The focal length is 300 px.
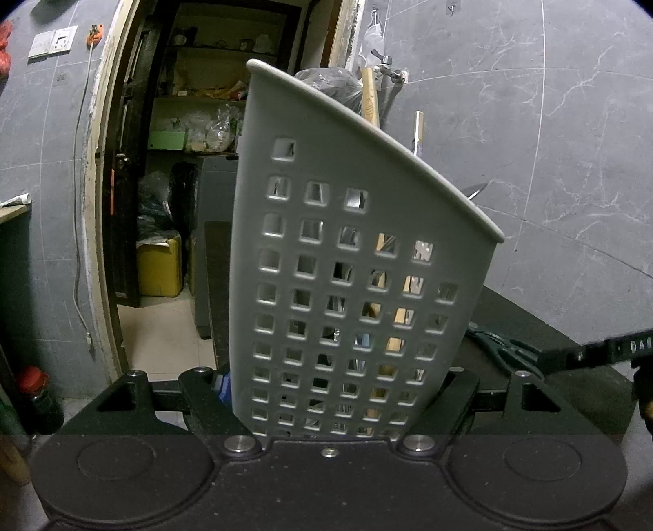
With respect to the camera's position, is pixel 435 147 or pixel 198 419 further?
pixel 435 147

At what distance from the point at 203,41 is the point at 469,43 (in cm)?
188.0

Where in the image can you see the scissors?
[502, 347]

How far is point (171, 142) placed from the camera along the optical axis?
1.605m

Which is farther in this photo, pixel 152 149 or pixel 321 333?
pixel 152 149

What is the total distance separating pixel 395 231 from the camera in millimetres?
85

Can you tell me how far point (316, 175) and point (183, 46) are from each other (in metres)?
2.254

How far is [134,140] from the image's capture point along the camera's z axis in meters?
1.207

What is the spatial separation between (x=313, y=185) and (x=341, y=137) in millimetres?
16

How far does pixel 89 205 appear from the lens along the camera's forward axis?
0.666 meters

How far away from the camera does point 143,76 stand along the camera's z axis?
42.09 inches

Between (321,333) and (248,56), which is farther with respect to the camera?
(248,56)

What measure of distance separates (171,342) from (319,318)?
1.461m

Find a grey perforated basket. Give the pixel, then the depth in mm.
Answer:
[359,286], 92 mm

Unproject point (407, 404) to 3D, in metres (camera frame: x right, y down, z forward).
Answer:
(0.029, 0.045, 0.104)

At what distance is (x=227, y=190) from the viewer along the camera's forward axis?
1.158 meters

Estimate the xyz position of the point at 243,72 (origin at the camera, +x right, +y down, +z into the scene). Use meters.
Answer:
(-0.581, -1.439, 1.660)

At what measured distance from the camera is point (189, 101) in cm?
162.5

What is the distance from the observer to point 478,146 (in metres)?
0.535
